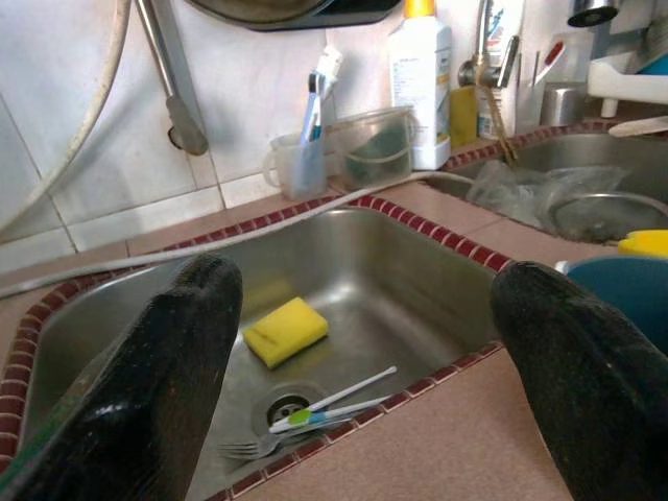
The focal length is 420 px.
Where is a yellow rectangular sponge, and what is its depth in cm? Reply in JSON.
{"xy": [284, 329], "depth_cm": 54.4}
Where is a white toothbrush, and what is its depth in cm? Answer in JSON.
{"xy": [335, 397], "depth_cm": 46.6}
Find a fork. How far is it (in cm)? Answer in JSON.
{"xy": [245, 450], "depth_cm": 42.7}
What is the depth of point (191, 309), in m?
0.07
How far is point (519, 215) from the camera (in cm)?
67.0
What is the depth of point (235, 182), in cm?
57.9
